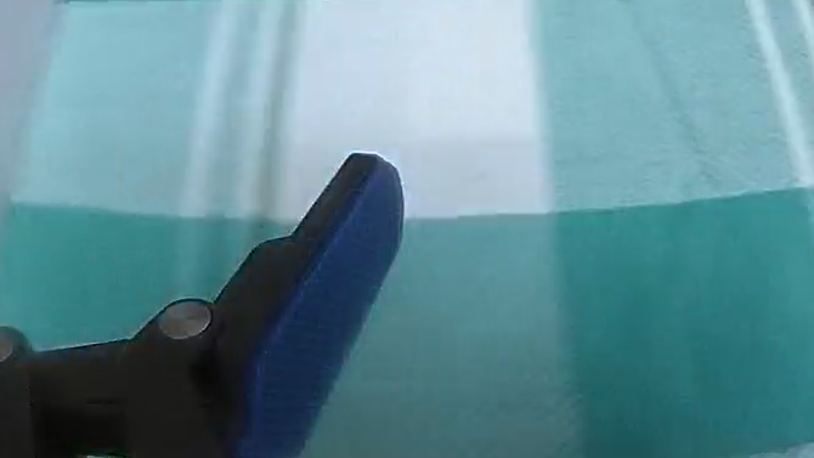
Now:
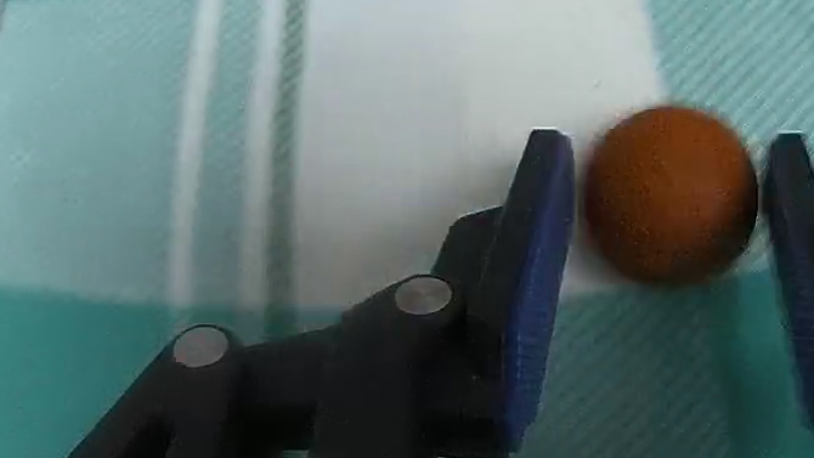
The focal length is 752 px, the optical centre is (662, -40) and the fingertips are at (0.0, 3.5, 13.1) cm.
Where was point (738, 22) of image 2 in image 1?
[599, 43]
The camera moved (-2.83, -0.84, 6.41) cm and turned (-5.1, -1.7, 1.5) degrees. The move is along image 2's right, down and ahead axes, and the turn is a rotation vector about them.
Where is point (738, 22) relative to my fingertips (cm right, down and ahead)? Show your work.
Match in image 1: (599, 43)
Lens distortion: small
With the camera's turn undone = (599, 43) rotated by (5.1, 1.7, -1.5) degrees = (623, -23)
Shift in x = 623 - 738 = -115 px
Pixels from centre = 623 - 662 = -39 px
Depth = (focal length × move right - pixels from centre × move ahead) / shift = (752 × (-2.83) - (-39) × 6.41) / (-115) = (-2128.16 - (-249.99)) / (-115) = -1878.17 / (-115) = 16.3 cm
Right of the camera = (x - centre x) × depth / focal length = (738 - 662) × 16.3 / 752 = 1.6 cm
Down from the camera = (y - centre y) × depth / focal length = (22 - (-40)) × 16.3 / 752 = 1.3 cm
From the fingertips = (right, down, depth) - fingertips = (1.6, 1.3, 16.3) - (0.0, 3.5, 13.1) = (1.6, -2.2, 3.2) cm
Between the fingers? no
